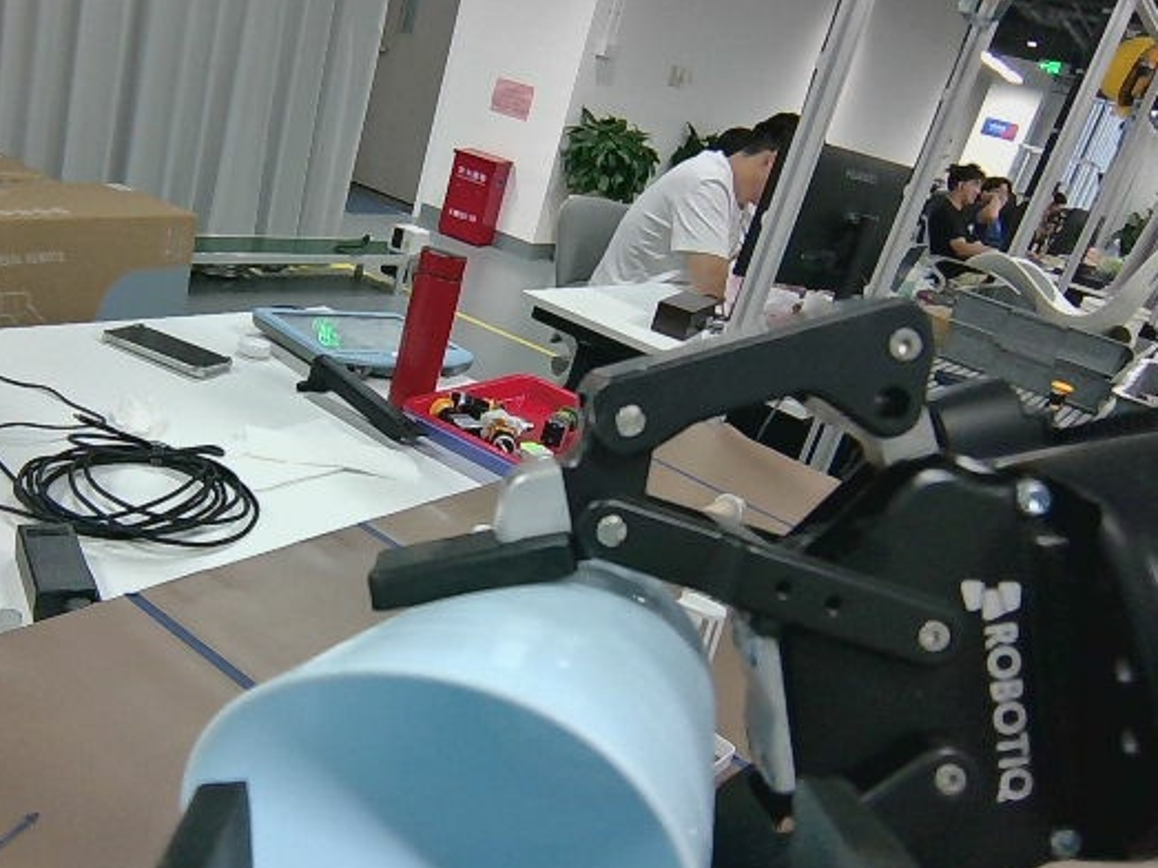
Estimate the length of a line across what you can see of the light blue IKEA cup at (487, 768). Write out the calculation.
True size ≈ 8.4 cm
Edges: (187, 768), (711, 768)
Apparent size = 711 - 187 = 524 px
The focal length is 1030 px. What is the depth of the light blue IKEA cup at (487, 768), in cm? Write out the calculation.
Distance from the camera = focal length · true size / apparent size = 1030 · 8.4 / 524 = 16.5 cm
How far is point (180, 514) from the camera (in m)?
0.979
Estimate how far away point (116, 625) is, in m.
0.688
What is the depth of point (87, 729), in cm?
59.2
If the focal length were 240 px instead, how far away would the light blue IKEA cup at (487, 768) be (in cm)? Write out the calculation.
Distance from the camera = focal length · true size / apparent size = 240 · 8.4 / 524 = 3.8 cm
